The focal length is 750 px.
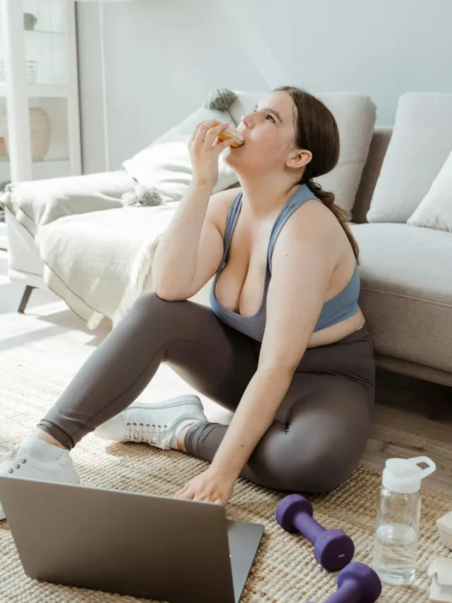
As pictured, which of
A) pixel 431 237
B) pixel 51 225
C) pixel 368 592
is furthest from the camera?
pixel 51 225

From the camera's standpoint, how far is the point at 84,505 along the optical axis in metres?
1.07

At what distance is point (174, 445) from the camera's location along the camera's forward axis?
5.45 feet

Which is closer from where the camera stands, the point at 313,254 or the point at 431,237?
the point at 313,254

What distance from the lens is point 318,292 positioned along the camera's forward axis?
1422 mm

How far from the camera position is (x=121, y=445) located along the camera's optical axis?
66.9 inches

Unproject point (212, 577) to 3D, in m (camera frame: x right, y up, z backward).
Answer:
(-0.02, -0.40, -1.08)

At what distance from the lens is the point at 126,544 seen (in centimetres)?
110

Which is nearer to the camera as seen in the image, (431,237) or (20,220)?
(431,237)

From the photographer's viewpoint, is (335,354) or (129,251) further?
(129,251)

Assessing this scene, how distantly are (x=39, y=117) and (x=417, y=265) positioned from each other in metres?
2.50

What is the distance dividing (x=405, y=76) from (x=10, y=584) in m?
2.22

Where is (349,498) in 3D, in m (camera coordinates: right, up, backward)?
(0.25, -0.39, -1.49)

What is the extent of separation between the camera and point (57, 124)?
12.4 ft

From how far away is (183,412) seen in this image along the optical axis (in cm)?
169

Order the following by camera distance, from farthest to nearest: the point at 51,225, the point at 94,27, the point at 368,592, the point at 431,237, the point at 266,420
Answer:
the point at 94,27 → the point at 51,225 → the point at 431,237 → the point at 266,420 → the point at 368,592

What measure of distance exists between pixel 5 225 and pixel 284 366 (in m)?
2.80

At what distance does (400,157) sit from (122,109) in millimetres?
1791

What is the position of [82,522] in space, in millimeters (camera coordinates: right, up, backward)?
(-209, -323, -1093)

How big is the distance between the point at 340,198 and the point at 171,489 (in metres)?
1.33

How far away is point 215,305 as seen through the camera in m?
1.64

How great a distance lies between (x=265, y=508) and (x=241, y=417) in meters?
0.21

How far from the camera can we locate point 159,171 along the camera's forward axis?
276 cm
